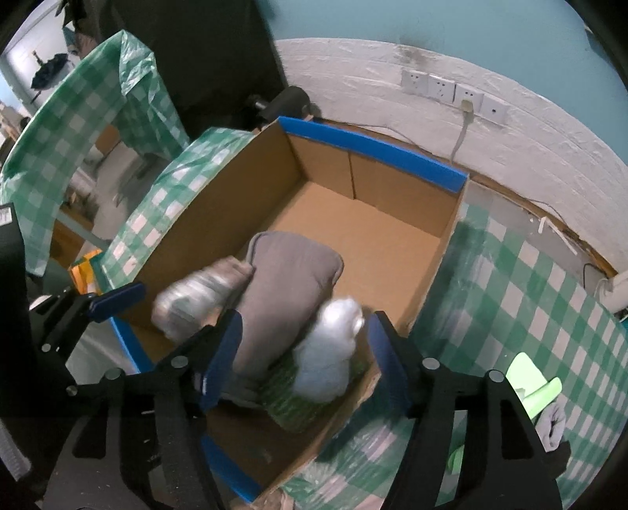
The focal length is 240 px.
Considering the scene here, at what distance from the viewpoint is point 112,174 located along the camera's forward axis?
1.44 m

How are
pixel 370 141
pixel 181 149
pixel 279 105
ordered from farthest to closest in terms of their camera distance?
pixel 279 105 > pixel 181 149 > pixel 370 141

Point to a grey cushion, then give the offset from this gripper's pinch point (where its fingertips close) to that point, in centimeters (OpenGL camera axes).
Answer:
(287,283), offset (-1.8, 0.6, -11.7)

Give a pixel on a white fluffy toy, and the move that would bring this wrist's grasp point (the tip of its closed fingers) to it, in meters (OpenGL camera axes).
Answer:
(330,353), offset (0.021, -0.045, -0.057)

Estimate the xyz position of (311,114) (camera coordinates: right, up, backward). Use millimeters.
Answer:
(34, 590, -906)

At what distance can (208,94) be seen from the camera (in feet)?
2.09

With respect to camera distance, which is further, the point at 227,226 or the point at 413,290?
the point at 227,226

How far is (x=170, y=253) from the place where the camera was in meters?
0.24

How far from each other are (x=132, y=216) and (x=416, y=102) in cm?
86.5

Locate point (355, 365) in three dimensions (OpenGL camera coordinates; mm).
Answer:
(51, -110, -216)

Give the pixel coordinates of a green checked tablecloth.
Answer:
(530, 298)

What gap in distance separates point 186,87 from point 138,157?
47.03 inches

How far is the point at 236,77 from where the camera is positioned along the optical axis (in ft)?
2.21

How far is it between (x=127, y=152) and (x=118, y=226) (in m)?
0.95

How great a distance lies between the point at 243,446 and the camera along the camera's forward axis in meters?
0.16

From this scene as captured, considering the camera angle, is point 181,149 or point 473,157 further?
point 473,157

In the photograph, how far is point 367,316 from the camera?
0.817 feet

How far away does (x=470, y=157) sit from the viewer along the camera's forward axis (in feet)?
2.10

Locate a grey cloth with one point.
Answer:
(554, 424)

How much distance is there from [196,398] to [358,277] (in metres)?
0.23

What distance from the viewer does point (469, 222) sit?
0.814 feet
